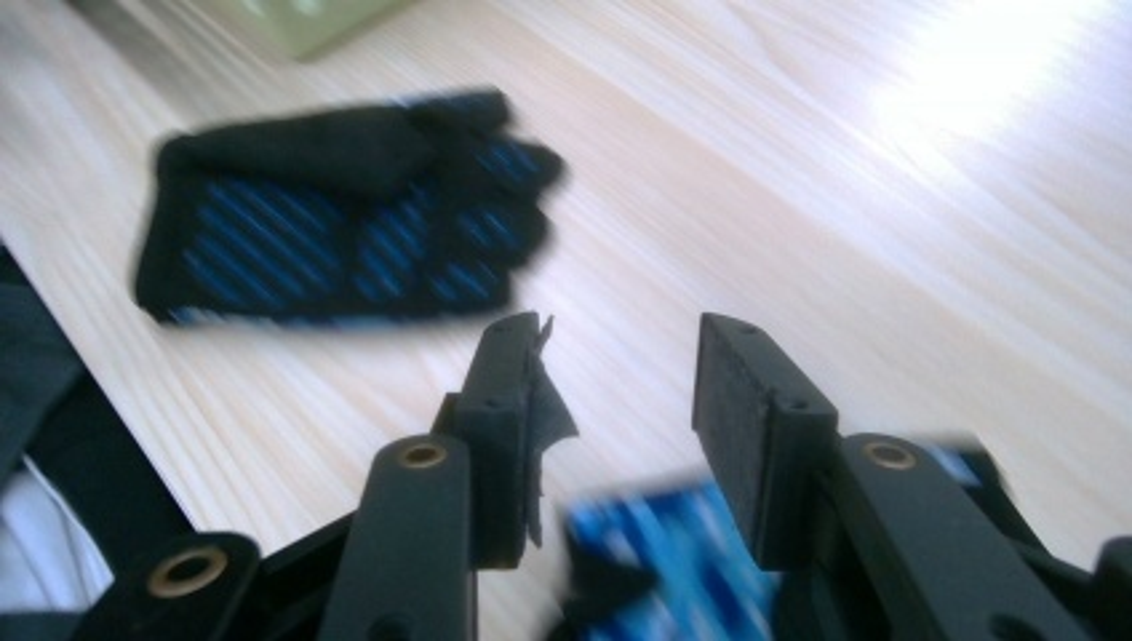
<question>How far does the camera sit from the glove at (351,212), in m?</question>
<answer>0.177</answer>
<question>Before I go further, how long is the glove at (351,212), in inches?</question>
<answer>4.6</answer>
